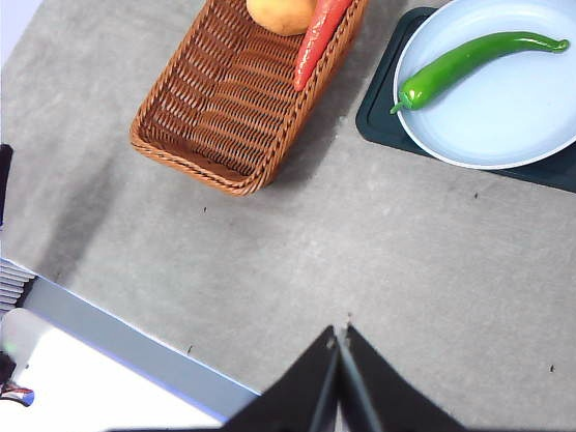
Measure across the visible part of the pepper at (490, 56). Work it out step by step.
Actual size ≈ 14.5 cm
Edges: (398, 93), (543, 35)
Apparent size = √((543 - 398)² + (93 - 35)²) = 156 px
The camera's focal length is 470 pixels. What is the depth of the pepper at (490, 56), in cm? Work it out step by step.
Distance = focal length × actual size / apparent size = 470 × 14.5 / 156 = 43.7 cm
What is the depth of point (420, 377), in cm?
41.1
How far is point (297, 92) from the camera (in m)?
0.528
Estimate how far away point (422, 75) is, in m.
0.448
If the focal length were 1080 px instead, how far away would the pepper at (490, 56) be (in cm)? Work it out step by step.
Distance = focal length × actual size / apparent size = 1080 × 14.5 / 156 = 100.4 cm
